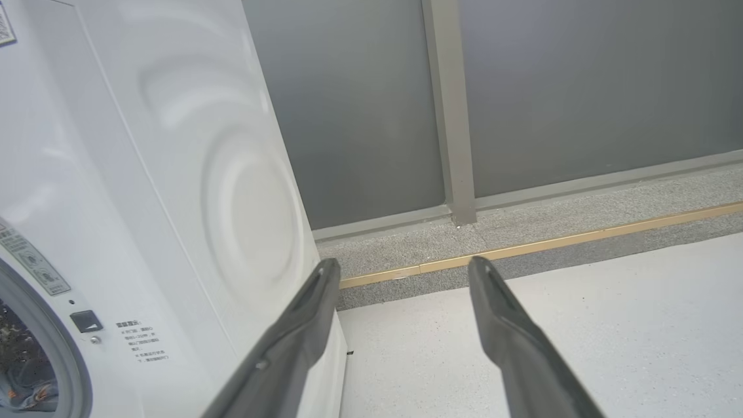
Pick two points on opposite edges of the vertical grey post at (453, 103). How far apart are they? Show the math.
Actual span ≈ 11.3 cm
Opposite edges: (434, 106), (466, 102)
Apparent span = sqrt((466 - 434)^2 + (106 - 102)^2) = 32 px
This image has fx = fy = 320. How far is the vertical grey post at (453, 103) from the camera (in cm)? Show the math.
Depth = focal length * actual span / apparent span = 320 * 11.3 / 32 = 113.0 cm
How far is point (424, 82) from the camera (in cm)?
119.3
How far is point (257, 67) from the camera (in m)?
0.619
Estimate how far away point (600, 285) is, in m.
1.020
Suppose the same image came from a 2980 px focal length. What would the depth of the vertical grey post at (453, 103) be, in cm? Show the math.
Depth = focal length * actual span / apparent span = 2980 * 11.3 / 32 = 1052.3 cm
